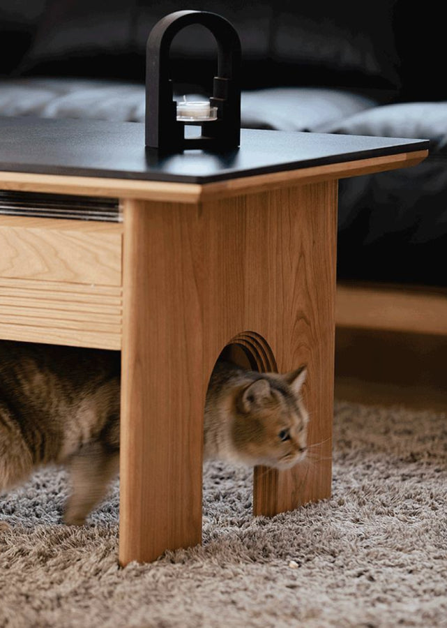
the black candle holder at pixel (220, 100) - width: 0.10m
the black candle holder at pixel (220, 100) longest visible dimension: 0.14m
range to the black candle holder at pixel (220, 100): 1.79m
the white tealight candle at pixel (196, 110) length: 0.04m
